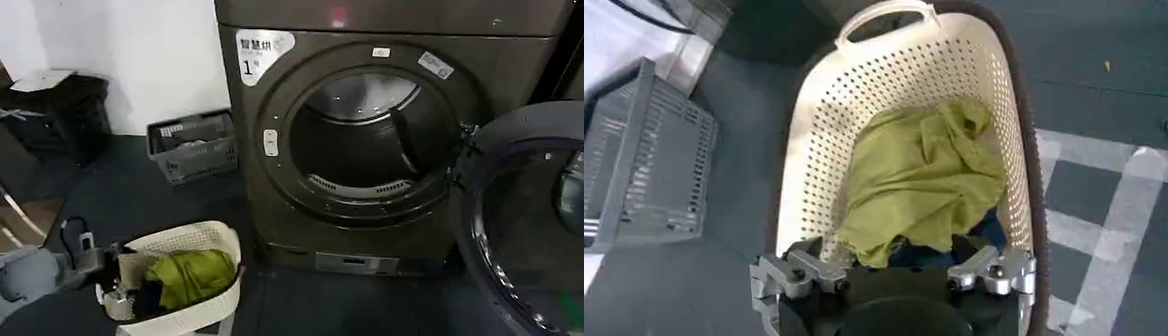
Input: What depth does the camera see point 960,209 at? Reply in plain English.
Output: I'd say 32.4 cm.
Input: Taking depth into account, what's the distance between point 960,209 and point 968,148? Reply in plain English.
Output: Around 6.8 cm, point to point.
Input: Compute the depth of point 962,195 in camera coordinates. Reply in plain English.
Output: The camera is 32.1 cm from point 962,195.
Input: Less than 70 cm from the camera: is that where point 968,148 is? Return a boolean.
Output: True
